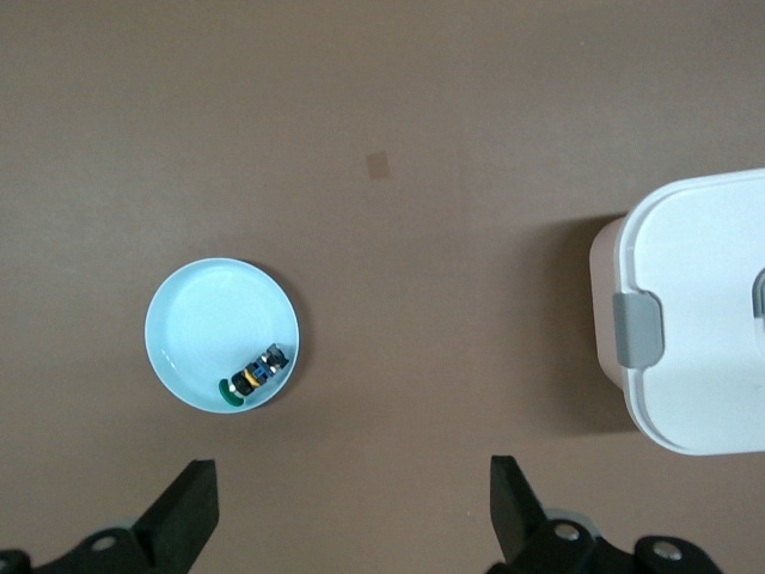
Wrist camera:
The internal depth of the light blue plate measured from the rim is 0.016 metres.
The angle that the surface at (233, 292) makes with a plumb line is 89°.
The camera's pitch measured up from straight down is 5°.
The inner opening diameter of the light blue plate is 0.172 metres.
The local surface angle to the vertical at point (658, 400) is 87°.
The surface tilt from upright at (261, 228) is 90°.
